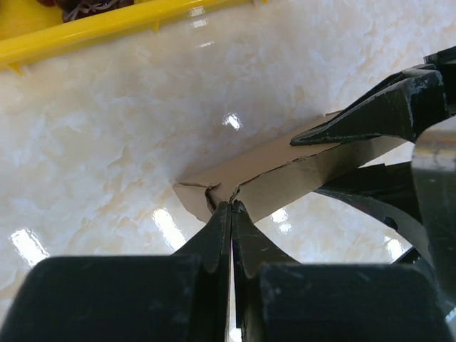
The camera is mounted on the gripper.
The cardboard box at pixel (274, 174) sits three centimetres from the gripper's fingertips.
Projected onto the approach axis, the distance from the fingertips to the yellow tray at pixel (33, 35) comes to twelve centimetres.
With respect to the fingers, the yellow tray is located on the left.
